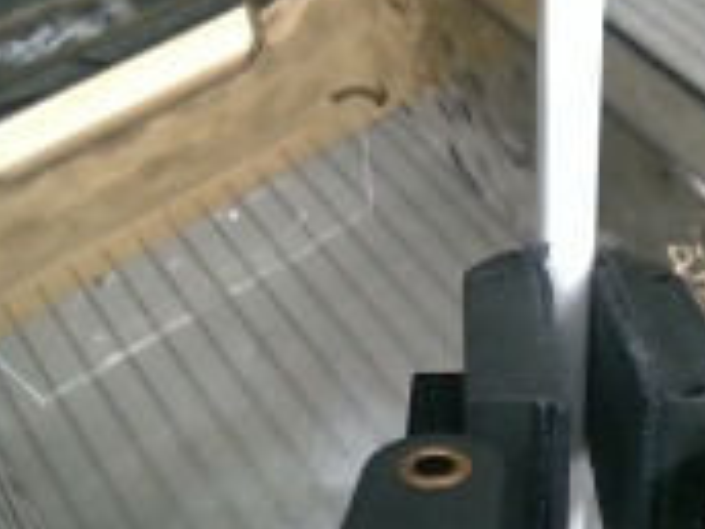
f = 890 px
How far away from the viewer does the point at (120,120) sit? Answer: Roughly 26.0 cm.
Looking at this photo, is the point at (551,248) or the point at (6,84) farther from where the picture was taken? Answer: The point at (6,84).
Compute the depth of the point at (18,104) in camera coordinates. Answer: Roughly 24.3 cm.
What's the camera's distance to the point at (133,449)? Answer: Roughly 24.1 cm.
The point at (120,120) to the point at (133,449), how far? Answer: Roughly 9.0 cm.
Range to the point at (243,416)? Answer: Roughly 24.2 cm.
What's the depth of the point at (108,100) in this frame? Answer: Roughly 25.4 cm.
